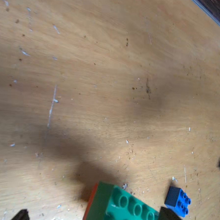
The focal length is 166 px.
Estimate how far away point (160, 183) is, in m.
0.28
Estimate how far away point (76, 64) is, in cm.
20.5
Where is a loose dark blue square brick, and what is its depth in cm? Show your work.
Pixel: (178, 202)
Edge pixels: (166, 198), (188, 204)
Span in the image = √((188 − 166)² + (204 − 198)²) = 23 px
True span ≈ 4.0 cm
Depth = focal length × true span / span in the image = 166 × 4.0 / 23 = 28.9 cm
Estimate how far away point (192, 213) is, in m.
0.32
